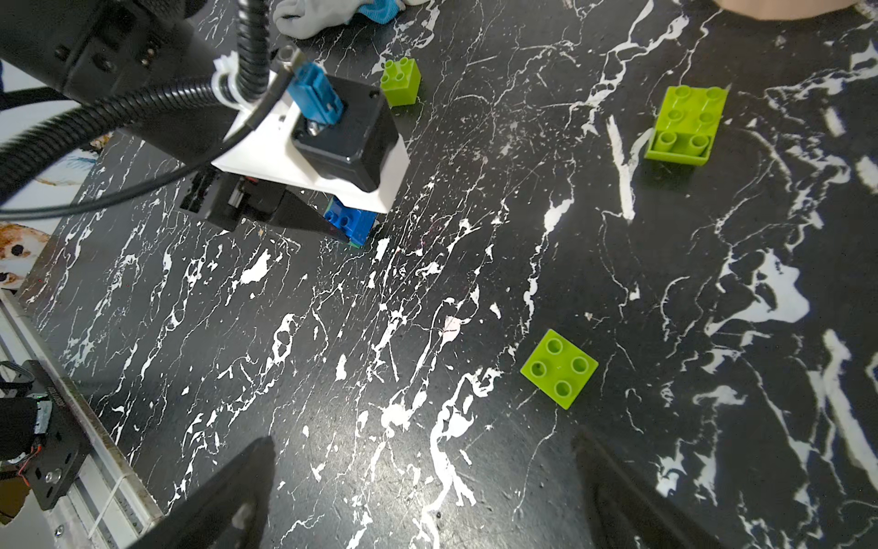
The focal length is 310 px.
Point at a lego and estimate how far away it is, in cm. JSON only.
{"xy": [690, 115], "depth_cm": 19.4}
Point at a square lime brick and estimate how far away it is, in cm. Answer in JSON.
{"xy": [559, 368], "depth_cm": 18.3}
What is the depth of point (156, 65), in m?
0.13
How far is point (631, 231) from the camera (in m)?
0.21
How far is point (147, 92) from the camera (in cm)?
11.4
